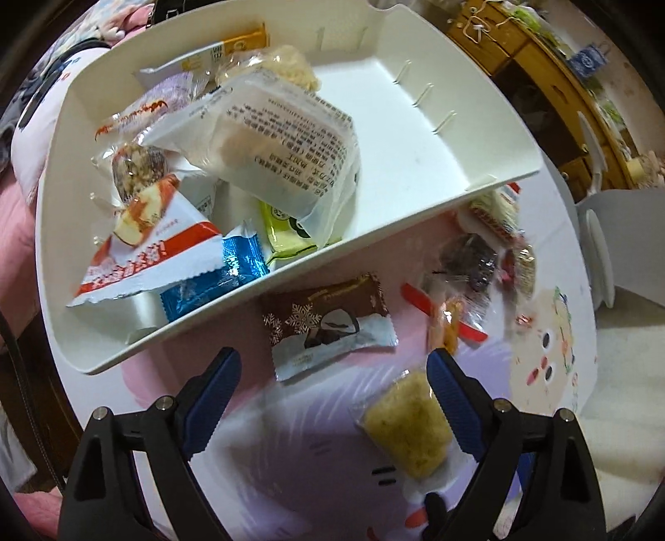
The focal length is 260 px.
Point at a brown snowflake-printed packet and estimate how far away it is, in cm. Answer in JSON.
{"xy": [315, 326], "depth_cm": 15.5}
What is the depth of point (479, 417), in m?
0.061
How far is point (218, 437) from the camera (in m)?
0.140
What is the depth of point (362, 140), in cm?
18.5
